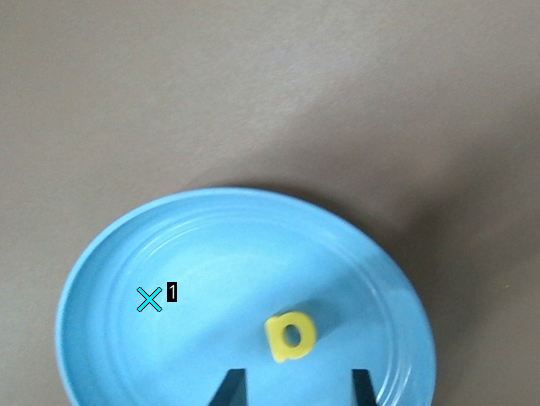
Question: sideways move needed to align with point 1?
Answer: 8.3cm left

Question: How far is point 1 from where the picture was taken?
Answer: 20.8cm

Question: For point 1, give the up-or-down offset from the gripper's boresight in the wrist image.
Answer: 2.8cm up

